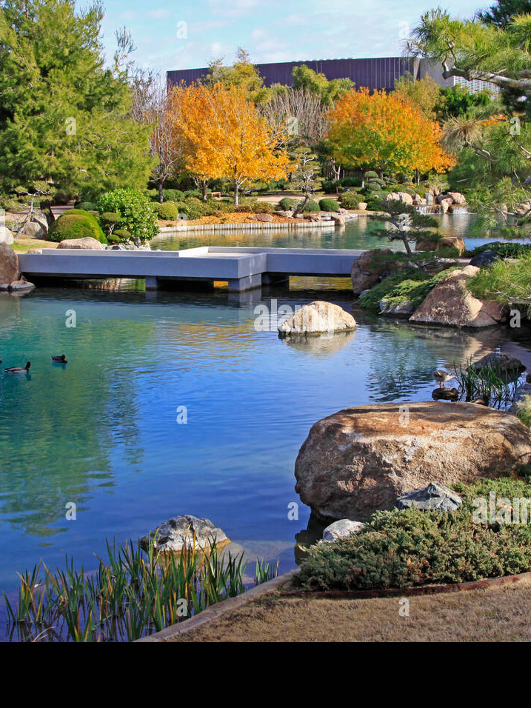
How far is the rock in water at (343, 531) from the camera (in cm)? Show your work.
Edge pixels: (322, 535), (364, 524)
Actual size ≈ 35.2 cm
Apparent size = √((364 - 322)² + (535 - 524)²) = 43 px
Focal length ≈ 830 px
Distance = focal length · actual size / apparent size = 830 · 35.2 / 43 = 679.4 cm
